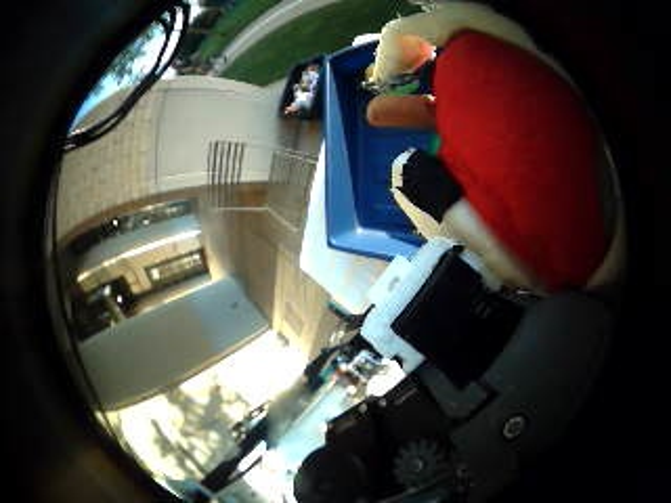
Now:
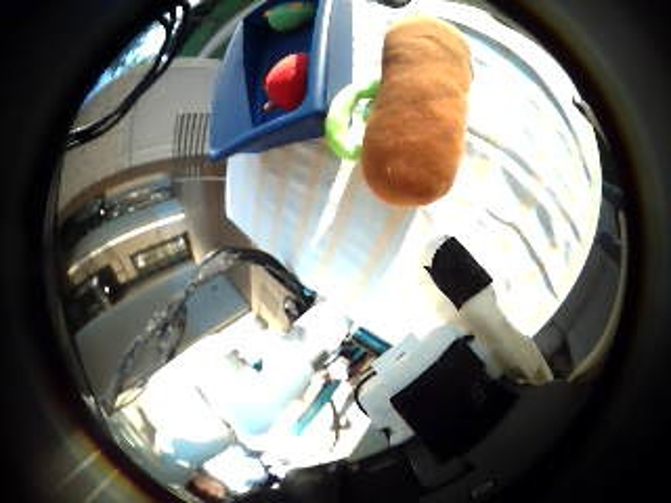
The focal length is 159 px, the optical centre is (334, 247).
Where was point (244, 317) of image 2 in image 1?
[264, 334]
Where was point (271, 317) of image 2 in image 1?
[294, 336]
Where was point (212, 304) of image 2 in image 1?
[232, 321]
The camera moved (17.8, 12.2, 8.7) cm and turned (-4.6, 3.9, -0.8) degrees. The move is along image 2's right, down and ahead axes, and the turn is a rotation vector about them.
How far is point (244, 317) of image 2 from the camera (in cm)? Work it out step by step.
Same point in image 1: (264, 334)
Lens distortion: too large to triangulate
Depth by eye ~ 288.3 cm
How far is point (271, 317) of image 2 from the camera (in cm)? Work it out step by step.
Same point in image 1: (294, 336)
Lens distortion: too large to triangulate
Depth by eye ~ 253.6 cm
